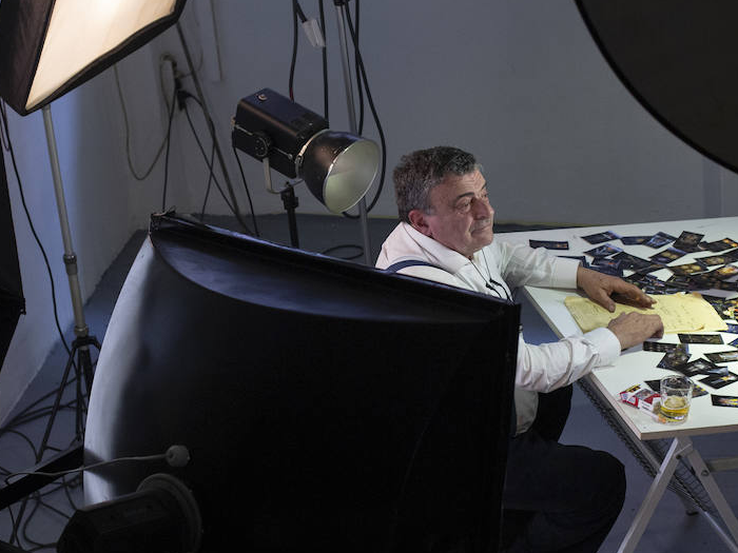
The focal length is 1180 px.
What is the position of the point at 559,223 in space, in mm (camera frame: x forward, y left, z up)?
(5166, -817, 229)

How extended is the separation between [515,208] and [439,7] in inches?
36.8

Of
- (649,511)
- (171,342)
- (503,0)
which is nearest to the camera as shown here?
(171,342)

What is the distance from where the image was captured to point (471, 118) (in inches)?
201

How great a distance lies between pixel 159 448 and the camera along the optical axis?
843mm

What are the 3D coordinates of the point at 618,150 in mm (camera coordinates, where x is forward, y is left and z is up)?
(5006, -1036, 530)

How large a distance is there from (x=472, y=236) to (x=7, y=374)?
1.84 m

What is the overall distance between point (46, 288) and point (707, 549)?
244cm

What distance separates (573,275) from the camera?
3.09 m

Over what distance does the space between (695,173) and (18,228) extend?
8.96 feet

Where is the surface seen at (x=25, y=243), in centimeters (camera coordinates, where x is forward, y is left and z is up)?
(406, 120, 11)

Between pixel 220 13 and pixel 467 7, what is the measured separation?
3.55 feet

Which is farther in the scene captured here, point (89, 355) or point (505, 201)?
point (505, 201)

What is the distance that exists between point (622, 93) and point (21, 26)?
331 cm

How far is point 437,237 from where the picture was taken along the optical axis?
2.89 meters

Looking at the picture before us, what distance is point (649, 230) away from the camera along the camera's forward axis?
3395 millimetres

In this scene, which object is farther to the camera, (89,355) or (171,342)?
(89,355)

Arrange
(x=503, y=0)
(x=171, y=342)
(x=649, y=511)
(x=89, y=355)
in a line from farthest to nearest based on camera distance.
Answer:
1. (x=503, y=0)
2. (x=89, y=355)
3. (x=649, y=511)
4. (x=171, y=342)

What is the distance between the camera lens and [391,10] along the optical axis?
496cm

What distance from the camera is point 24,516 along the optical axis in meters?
3.41

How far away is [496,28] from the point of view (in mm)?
4912

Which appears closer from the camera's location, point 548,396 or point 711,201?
point 548,396

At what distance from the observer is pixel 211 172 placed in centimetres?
535
